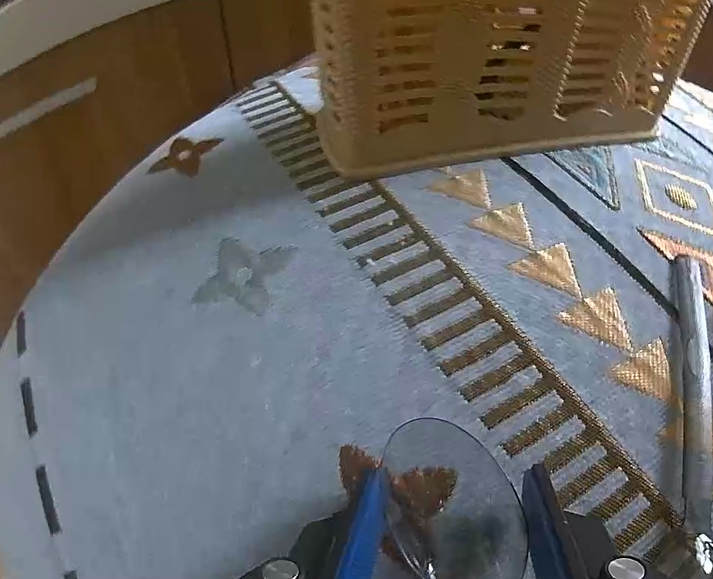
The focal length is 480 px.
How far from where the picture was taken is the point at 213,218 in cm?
20.2

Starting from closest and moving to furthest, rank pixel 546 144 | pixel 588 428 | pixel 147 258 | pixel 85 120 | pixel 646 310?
pixel 588 428, pixel 646 310, pixel 147 258, pixel 546 144, pixel 85 120

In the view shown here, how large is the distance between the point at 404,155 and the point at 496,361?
10.4cm

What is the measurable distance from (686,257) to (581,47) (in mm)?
103

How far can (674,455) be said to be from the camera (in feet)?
0.387

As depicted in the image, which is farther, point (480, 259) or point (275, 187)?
point (275, 187)

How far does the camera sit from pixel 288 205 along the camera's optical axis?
0.201 m

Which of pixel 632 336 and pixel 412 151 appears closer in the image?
pixel 632 336

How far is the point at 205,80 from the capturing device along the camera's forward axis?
33.6cm

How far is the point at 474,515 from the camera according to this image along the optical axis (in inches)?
4.57

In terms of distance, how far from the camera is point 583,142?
0.706 feet

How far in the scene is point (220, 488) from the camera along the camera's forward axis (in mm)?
129

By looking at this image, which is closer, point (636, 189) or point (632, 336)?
point (632, 336)

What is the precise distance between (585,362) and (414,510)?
7.5cm

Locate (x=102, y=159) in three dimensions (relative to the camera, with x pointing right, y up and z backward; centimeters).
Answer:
(-22.1, 11.7, -35.7)

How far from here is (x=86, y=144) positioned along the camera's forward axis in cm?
34.1

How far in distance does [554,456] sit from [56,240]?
0.458 meters

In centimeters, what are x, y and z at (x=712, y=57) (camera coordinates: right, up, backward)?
(37.1, 28.6, -37.7)

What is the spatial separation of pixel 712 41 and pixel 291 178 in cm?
48.2

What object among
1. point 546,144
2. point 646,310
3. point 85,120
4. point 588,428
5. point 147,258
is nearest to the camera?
point 588,428

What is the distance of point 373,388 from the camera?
0.145 metres

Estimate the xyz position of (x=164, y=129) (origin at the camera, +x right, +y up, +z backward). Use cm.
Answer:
(-16.2, 13.5, -35.7)

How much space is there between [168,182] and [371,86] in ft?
0.369
